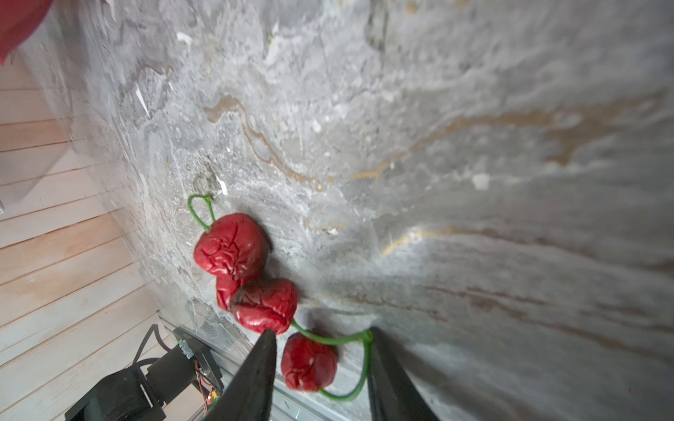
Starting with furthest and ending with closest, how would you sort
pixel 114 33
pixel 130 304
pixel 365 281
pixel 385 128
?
pixel 130 304
pixel 114 33
pixel 365 281
pixel 385 128

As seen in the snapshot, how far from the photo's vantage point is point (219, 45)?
9.0 centimetres

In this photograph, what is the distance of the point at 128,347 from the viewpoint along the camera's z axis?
0.597m

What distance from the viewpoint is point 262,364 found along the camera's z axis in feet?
0.241

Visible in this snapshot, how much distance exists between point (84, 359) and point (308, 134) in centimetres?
79.6

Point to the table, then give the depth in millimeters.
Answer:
(474, 146), 51 millimeters

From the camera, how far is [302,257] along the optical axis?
0.107 metres

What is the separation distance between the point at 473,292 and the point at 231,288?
0.338 ft

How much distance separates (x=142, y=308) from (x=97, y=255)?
16.7cm

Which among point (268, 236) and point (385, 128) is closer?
point (385, 128)

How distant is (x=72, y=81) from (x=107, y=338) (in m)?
0.579

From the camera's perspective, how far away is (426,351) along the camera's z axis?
0.080m

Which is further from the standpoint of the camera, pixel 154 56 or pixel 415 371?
pixel 154 56

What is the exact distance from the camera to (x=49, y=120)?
57.3 centimetres

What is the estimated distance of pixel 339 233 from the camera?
0.086 meters

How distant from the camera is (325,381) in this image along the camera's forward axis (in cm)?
10.8

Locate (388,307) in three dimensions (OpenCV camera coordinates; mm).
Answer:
(24, 34, 84)

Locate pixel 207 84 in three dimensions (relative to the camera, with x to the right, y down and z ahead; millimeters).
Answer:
(-50, -51, 104)
